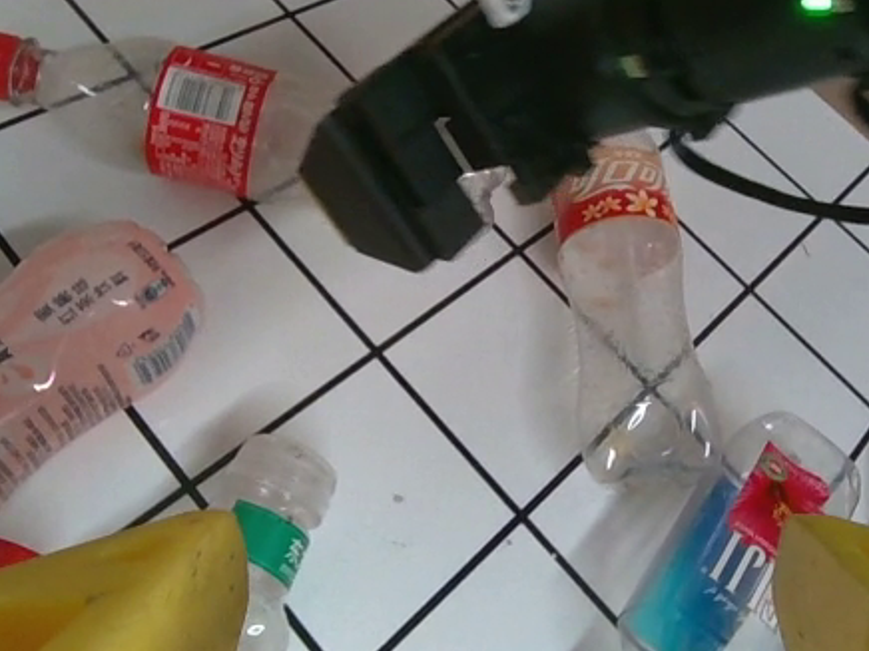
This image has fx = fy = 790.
Which half of the photo would you search to find the pink-labelled bottle near (92,321), left or right?
Left.
If this photo were rotated 180 degrees, which side would the plastic bottle near (278,488) be on, left or right?
Right.
Placing cropped thumbnails of the plastic bottle near (278,488) and the pink-labelled bottle near (92,321) side by side in their original left-to-right order, which would be at the right end, the plastic bottle near (278,488) or the pink-labelled bottle near (92,321)?
The plastic bottle.
Were the photo printed and hung upside down on a wall, which of the pink-labelled bottle near (92,321) or the plastic bottle near (278,488) would be seen nearer the floor?
The pink-labelled bottle.
If the picture loses rows of pixels from its bottom, does the pink-labelled bottle near (92,321) outlast the plastic bottle near (278,488)?
Yes.
